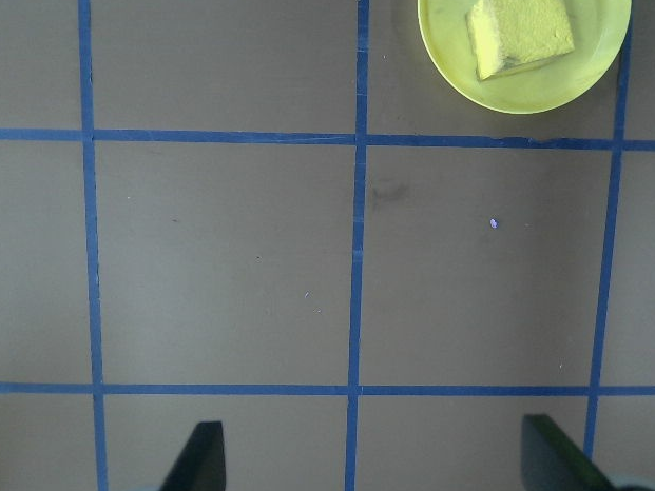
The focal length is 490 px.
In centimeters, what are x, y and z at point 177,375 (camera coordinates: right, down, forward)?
(-14.5, 12.6, 47.4)

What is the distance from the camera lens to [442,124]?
0.45 metres

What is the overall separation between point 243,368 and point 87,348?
5.89 inches

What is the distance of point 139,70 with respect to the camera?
0.43 m

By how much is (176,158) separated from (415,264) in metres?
0.24

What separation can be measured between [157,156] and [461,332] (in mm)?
330

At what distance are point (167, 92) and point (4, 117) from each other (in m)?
0.15

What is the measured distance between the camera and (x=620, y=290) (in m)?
0.47

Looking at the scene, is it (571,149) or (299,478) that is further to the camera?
(299,478)

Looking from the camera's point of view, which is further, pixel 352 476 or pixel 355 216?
pixel 352 476

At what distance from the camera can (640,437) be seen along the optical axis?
49.2 centimetres

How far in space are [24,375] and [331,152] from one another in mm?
364

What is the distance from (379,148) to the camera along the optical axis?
447mm

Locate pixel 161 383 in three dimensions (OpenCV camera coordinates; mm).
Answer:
(-161, 134, 475)

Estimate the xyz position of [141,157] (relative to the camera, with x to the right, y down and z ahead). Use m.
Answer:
(-0.168, -0.080, 0.445)

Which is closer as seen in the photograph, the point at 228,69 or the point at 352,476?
the point at 228,69

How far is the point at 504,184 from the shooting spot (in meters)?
0.45

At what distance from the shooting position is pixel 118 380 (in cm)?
47.4

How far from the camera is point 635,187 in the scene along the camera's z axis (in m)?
0.46

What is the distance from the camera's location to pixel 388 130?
44.5cm

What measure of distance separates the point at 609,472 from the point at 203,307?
0.45 metres
